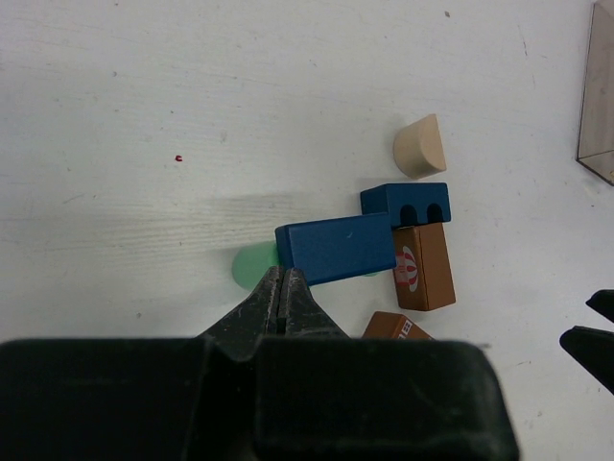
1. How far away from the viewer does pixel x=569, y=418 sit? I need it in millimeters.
That's 365 mm.
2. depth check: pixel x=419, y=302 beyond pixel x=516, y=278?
No.
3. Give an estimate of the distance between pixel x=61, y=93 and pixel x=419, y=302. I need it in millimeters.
About 256 mm.
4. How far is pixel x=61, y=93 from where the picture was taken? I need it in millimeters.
It's about 202 mm away.
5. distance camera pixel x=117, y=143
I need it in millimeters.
The camera is 212 mm from pixel x=117, y=143.
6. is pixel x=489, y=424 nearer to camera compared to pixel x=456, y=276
Yes.
